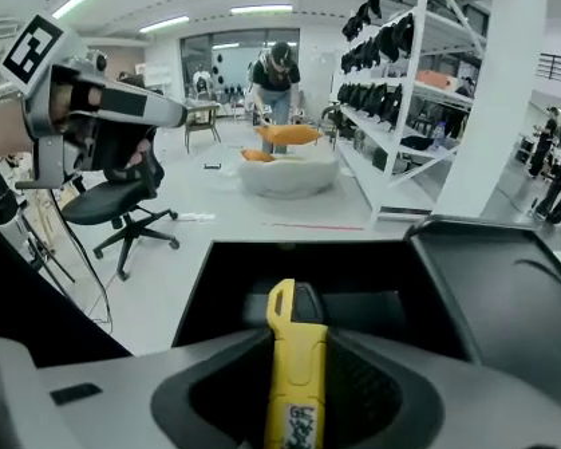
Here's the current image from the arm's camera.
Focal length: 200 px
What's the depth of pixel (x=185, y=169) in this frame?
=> 252.3 cm
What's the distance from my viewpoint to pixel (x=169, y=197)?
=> 196.5 cm
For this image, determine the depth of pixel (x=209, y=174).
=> 235.8 cm
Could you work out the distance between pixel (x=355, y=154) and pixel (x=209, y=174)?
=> 185.3 cm
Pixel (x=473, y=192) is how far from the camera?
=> 99.1 cm
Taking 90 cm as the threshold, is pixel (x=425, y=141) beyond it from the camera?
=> yes
